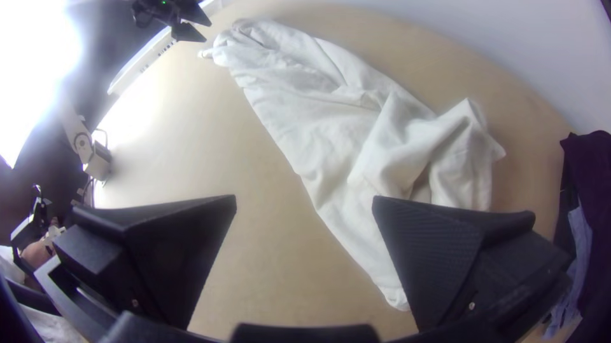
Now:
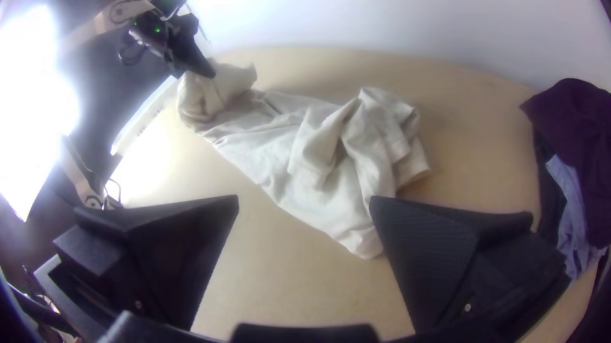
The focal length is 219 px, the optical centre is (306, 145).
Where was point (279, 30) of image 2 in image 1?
out of view
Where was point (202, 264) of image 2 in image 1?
on the gripper
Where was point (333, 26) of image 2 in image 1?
out of view
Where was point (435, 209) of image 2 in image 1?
on the gripper
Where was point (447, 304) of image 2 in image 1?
on the gripper
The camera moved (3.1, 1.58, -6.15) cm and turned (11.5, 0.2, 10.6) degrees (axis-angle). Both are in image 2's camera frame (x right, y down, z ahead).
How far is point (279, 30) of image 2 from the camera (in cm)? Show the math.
Same point in image 1: out of view, so can't triangulate
Estimated depth ≈ 71.8 cm
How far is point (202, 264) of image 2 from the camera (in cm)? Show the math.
Same point in image 1: it moves with the camera, so can't triangulate
Estimated depth ≈ 7.1 cm
